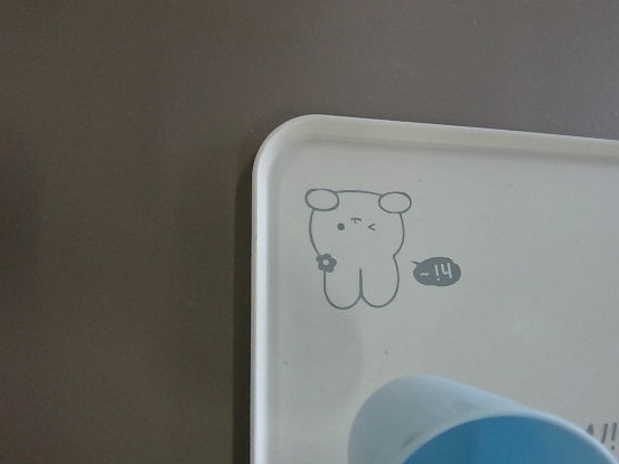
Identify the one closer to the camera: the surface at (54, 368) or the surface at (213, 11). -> the surface at (54, 368)
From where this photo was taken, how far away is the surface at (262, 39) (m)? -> 0.279 m
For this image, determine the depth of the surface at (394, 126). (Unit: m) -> 0.284 m
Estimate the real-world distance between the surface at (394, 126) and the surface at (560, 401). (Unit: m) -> 0.182 m
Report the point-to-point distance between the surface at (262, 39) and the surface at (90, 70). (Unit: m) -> 0.088 m
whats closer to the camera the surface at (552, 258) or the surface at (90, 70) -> the surface at (90, 70)
